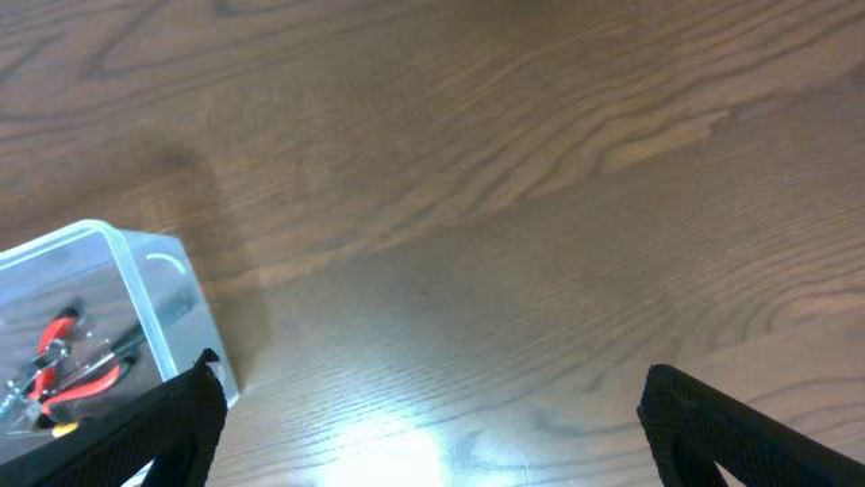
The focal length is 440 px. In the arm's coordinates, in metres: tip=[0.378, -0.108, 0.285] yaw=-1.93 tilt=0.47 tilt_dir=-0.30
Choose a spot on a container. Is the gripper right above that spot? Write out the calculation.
Container: pixel (91, 277)
Where the gripper would land: (440, 293)
Offset right in the image ≈ -0.324 m
Offset up in the image ≈ 0.011 m
Image right, in the arm's axes = (cos(yaw), sin(yaw)) = (cos(-1.93), sin(-1.93)) = (-0.352, -0.936)
Image up, in the arm's axes = (-sin(yaw), cos(yaw)) = (0.936, -0.352)
Move = offset right * image right + offset up * image up = -0.324 * (-0.352, -0.936) + 0.011 * (0.936, -0.352) = (0.124, 0.299) m
New position = tip + move = (0.378, -0.108) + (0.124, 0.299) = (0.502, 0.191) m
Distance to move = sqrt(0.124^2 + 0.299^2) = 0.324 m
Lined up (within 0.02 m)? 0.324 >= 0.02, so no
